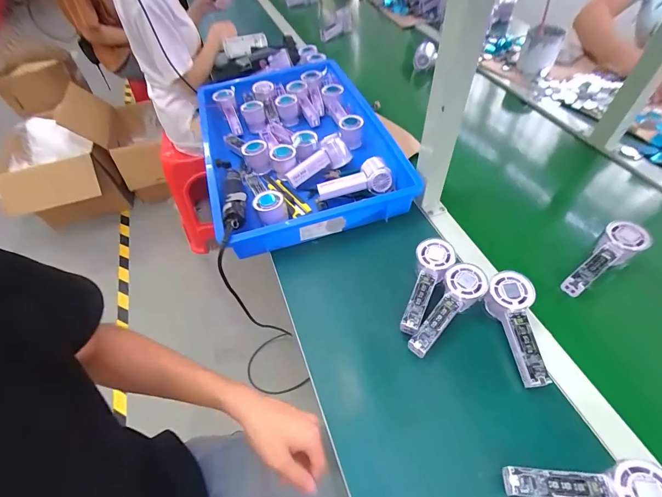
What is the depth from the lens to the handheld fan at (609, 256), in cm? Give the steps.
Opposite edges: (560, 287), (645, 229)
True size across the line of sight ≈ 16.2 cm
Apparent size = √((645 − 560)² + (287 − 229)²) = 103 px
Focal length ≈ 330 px
Depth = focal length × true size / apparent size = 330 × 16.2 / 103 = 51.9 cm
